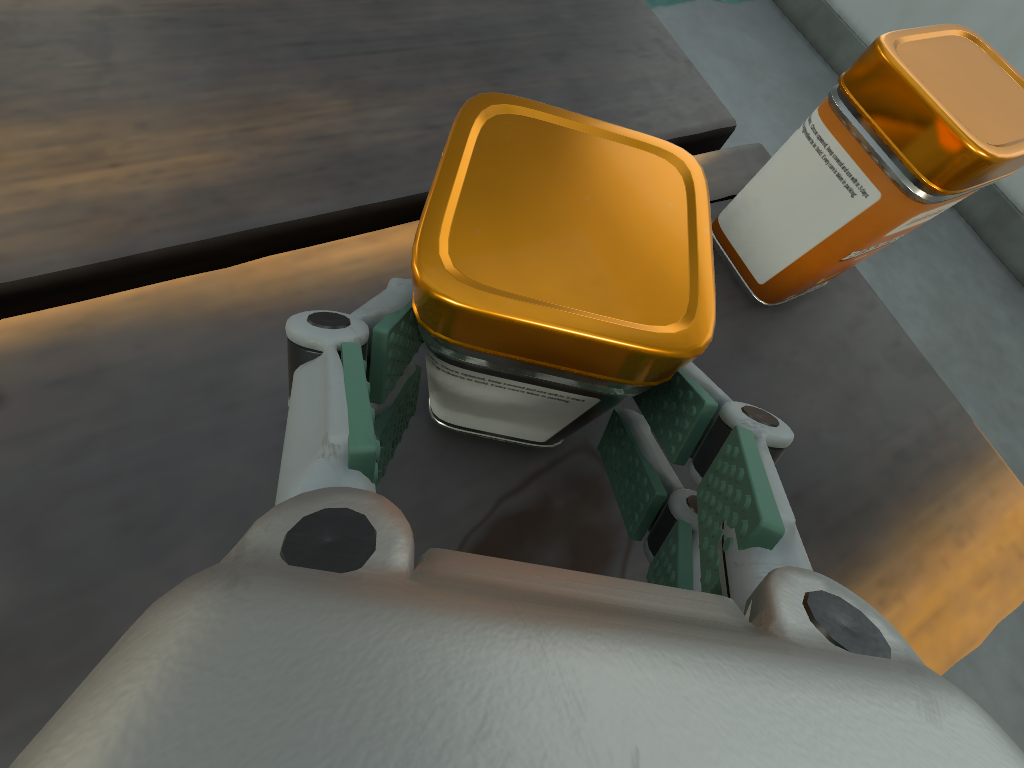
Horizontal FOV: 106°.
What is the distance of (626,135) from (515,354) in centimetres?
7.6

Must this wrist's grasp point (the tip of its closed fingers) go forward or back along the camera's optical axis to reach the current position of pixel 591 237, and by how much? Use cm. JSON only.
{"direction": "back", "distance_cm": 3.2}

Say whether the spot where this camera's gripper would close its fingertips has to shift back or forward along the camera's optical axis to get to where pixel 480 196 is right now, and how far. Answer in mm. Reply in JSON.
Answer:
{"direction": "back", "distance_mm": 33}

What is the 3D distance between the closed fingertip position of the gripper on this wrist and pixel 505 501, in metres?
0.080

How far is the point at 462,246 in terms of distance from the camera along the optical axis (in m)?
0.090

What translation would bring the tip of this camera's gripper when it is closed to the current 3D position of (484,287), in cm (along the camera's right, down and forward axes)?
(-1.0, -2.5, -4.3)

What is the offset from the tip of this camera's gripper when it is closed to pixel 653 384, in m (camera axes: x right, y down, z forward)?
(0.034, -0.003, -0.026)

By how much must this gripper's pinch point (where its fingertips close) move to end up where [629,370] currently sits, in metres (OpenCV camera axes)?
(0.025, -0.006, -0.033)

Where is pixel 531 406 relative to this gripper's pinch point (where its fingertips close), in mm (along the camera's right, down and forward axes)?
(3, 5, 9)

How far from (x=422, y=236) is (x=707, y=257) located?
0.073m

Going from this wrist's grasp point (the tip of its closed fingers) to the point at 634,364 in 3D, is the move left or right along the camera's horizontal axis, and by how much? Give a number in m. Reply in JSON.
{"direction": "right", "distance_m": 0.025}

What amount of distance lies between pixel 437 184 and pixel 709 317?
0.243ft

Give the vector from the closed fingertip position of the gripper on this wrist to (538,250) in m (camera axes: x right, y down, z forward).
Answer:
(0.002, -0.035, -0.036)

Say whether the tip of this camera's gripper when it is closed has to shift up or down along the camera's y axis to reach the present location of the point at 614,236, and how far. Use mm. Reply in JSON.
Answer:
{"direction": "up", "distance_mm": 41}

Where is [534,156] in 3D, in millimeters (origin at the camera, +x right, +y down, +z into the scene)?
(6, -62, 105)

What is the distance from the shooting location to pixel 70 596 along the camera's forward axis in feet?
0.488

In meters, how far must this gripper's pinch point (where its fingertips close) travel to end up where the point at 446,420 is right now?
0.065

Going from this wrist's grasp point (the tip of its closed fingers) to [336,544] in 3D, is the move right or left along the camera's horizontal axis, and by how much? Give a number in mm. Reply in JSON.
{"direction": "left", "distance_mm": 21}

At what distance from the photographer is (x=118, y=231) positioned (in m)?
0.199

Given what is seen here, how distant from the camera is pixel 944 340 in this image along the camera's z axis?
4.467 feet
